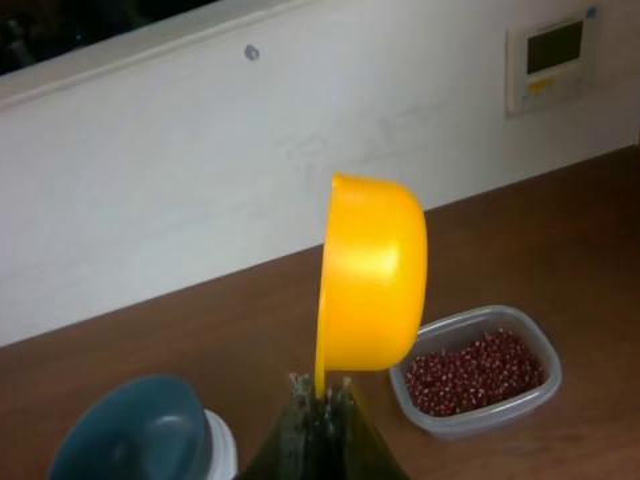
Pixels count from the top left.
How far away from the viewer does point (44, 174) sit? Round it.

61 centimetres

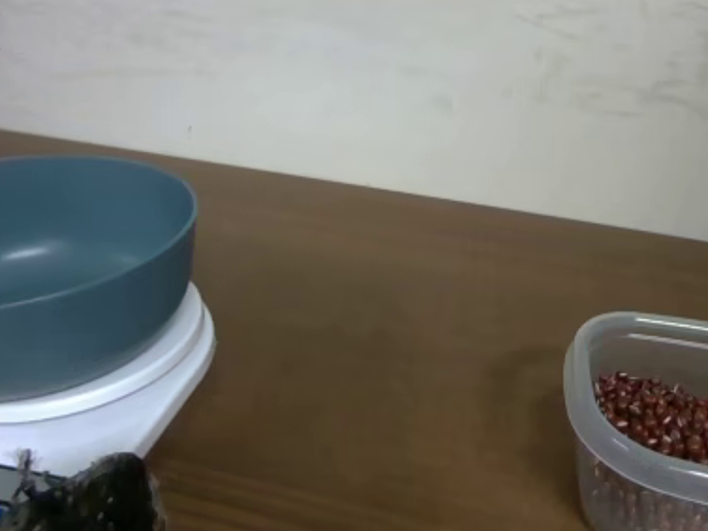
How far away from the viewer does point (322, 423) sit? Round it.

35 centimetres

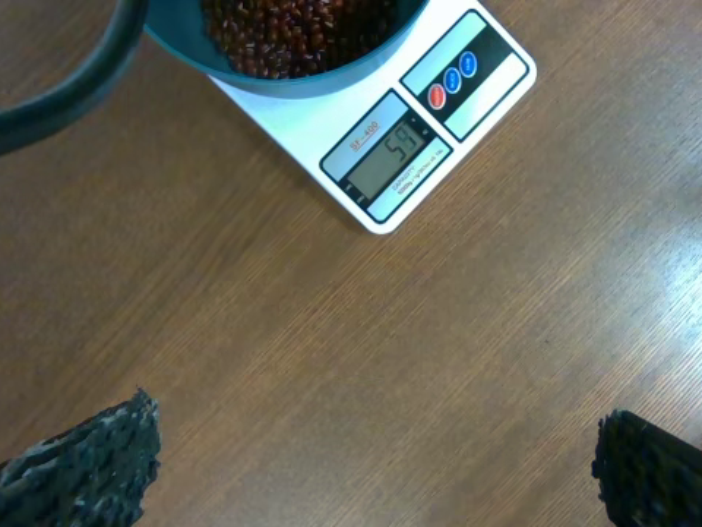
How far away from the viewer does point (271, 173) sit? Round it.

32 centimetres

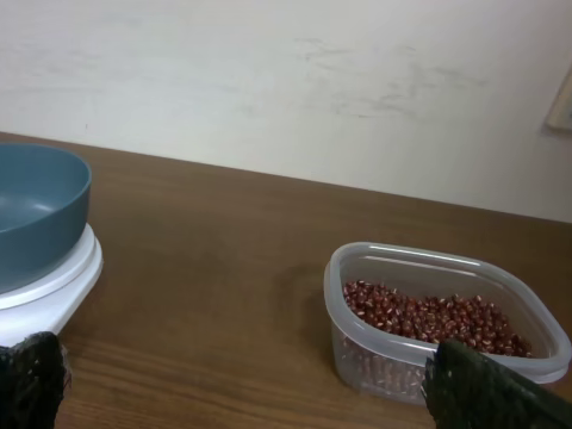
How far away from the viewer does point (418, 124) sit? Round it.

58 centimetres

